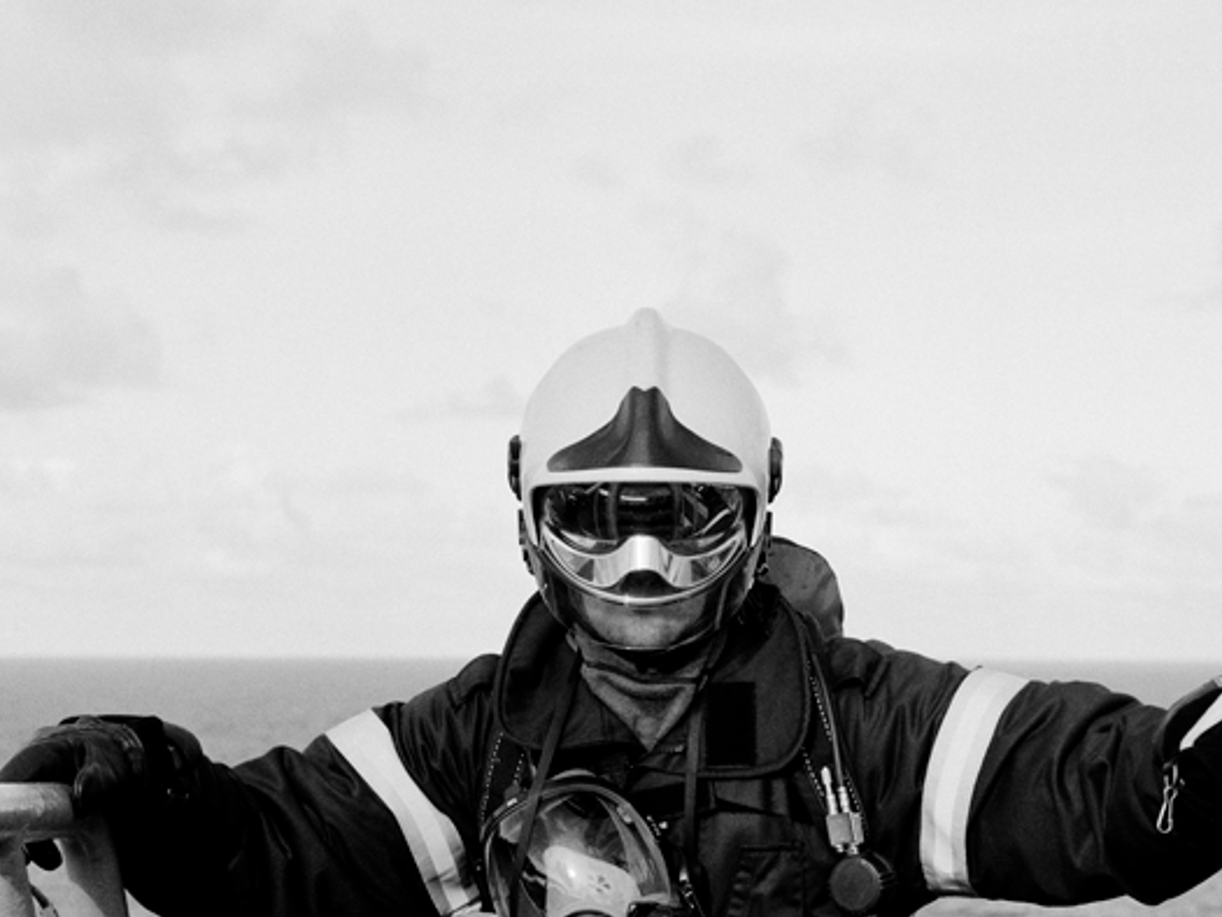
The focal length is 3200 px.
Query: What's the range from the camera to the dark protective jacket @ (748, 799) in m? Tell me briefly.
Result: 3.00 m from the camera.
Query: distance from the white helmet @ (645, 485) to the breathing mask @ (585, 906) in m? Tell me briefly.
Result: Best guess: 0.42 m.
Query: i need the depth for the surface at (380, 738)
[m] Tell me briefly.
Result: It's 3.11 m away.
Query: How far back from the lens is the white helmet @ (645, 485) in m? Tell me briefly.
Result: The depth is 3.00 m.
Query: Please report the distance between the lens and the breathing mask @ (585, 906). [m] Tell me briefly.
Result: 2.86 m or so.
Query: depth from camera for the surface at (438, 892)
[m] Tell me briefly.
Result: It's roughly 3.15 m from the lens.
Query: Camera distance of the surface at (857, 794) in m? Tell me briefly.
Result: 3.01 m or so.
